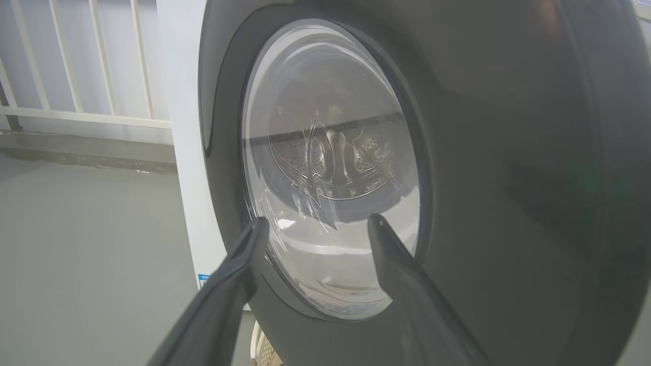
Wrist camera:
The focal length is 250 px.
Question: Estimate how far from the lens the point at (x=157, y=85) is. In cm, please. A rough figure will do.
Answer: approx. 106 centimetres

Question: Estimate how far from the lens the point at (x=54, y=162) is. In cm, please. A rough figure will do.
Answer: approx. 117 centimetres

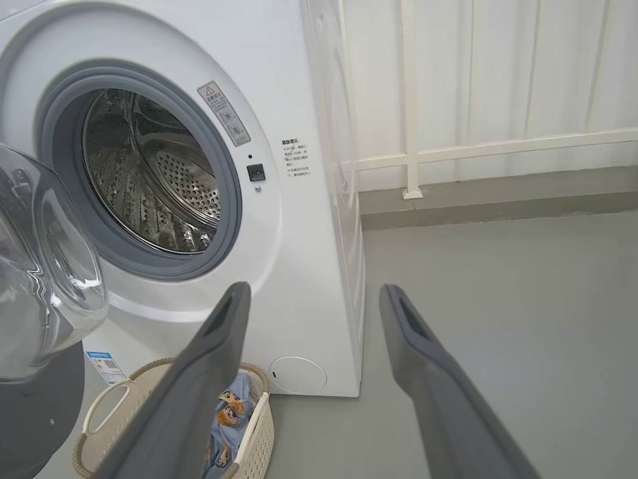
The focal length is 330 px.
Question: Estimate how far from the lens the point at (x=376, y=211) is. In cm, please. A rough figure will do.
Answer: approx. 121 centimetres

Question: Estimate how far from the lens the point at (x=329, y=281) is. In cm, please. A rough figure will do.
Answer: approx. 48 centimetres

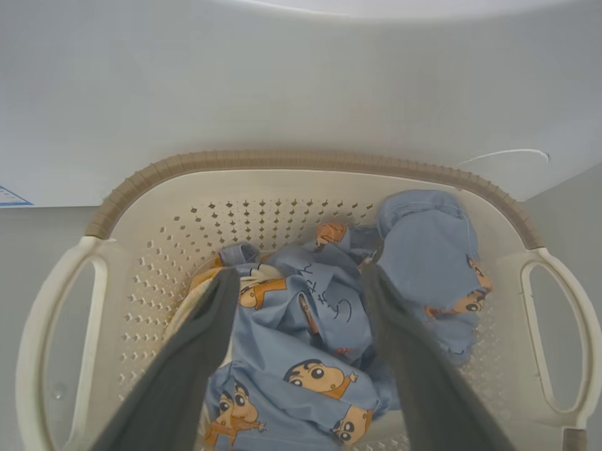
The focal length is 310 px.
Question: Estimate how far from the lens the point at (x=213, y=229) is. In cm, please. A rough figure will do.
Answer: approx. 25 centimetres

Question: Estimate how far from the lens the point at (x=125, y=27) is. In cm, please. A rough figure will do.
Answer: approx. 11 centimetres

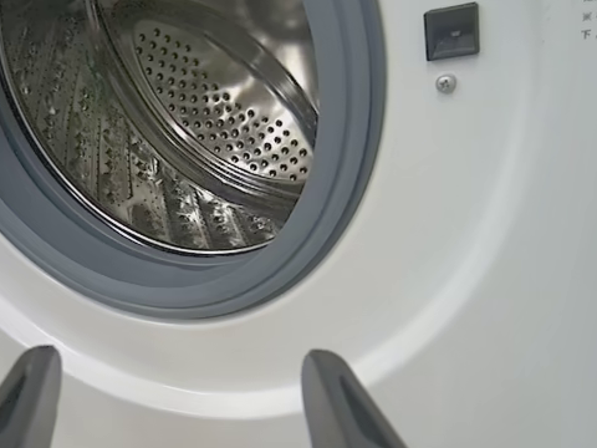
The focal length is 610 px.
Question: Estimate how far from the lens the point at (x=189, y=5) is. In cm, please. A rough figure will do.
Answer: approx. 65 centimetres

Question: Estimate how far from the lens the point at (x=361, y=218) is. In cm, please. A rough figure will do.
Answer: approx. 35 centimetres

